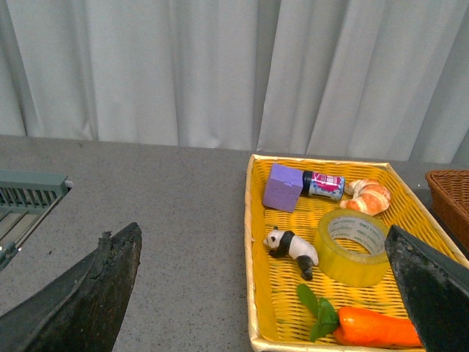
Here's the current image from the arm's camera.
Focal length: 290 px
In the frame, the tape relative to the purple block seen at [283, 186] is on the right.
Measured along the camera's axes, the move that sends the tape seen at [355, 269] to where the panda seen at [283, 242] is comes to 9.2 cm left, 3.1 cm up and 3.2 cm forward.
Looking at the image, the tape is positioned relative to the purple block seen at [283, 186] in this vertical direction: down.
